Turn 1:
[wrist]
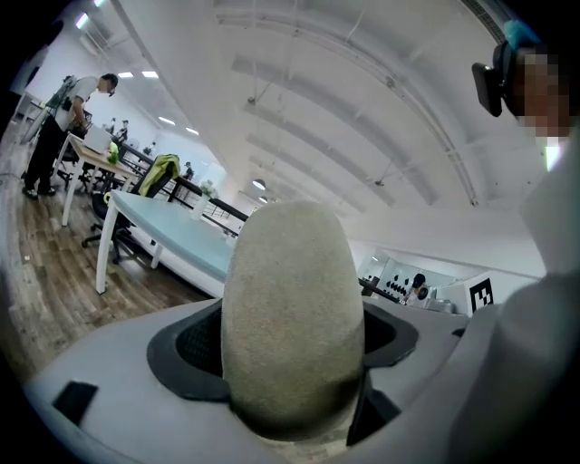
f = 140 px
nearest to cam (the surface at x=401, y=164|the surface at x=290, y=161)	the surface at x=401, y=164
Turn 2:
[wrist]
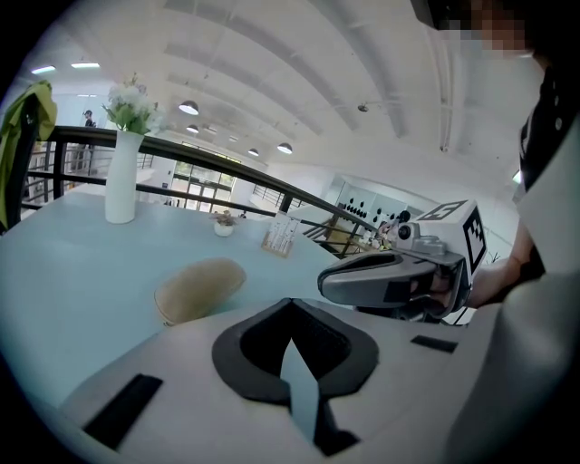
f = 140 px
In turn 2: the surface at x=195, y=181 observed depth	5.13 metres
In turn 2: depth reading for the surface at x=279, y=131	4.61 metres
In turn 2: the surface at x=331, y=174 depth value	4.51 metres
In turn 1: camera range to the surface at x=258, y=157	5.39 metres
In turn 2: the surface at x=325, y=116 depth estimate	3.22 metres
